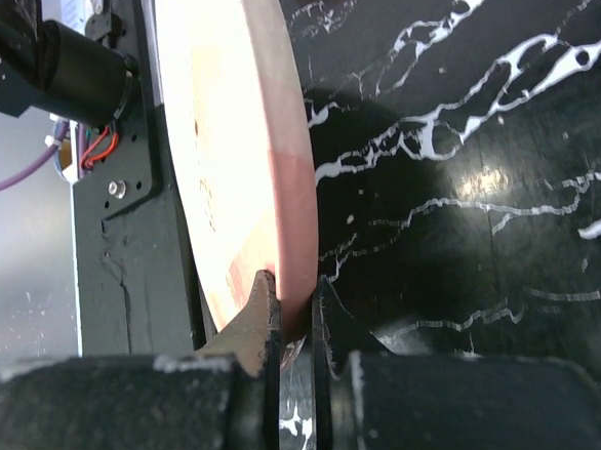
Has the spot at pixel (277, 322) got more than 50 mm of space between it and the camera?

yes

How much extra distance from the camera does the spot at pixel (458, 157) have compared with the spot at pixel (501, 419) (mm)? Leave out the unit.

154

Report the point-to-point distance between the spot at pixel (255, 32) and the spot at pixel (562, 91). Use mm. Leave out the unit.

139

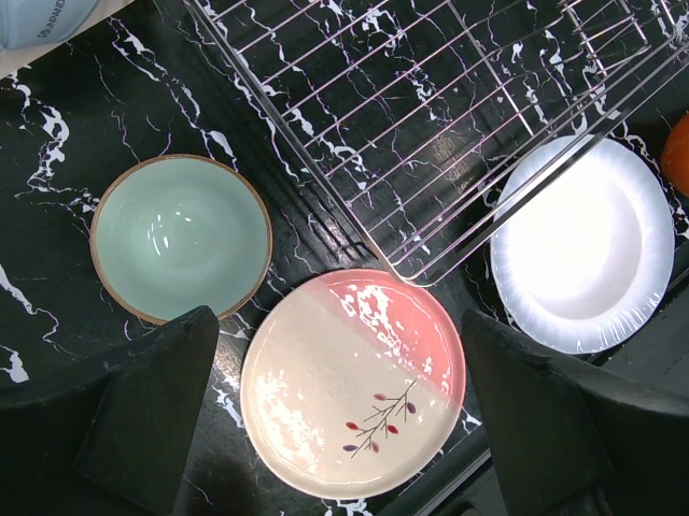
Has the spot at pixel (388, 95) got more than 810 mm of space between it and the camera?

no

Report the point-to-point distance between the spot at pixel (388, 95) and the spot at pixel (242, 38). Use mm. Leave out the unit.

136

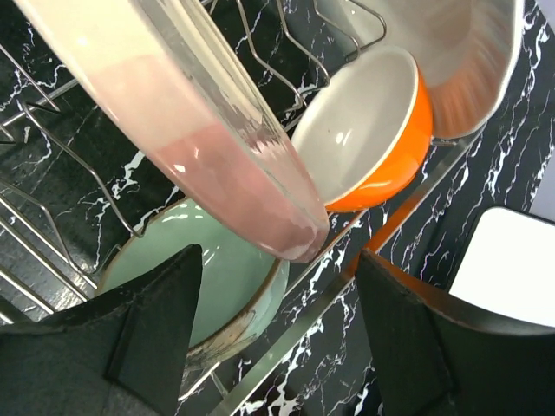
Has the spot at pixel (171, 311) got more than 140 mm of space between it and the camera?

no

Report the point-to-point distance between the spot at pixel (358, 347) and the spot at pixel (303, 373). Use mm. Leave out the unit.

69

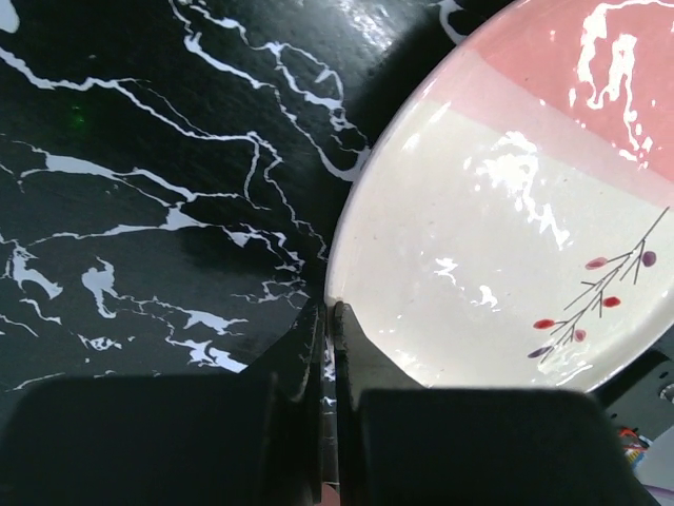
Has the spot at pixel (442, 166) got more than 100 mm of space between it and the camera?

yes

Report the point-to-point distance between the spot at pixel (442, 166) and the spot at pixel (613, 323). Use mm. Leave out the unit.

145

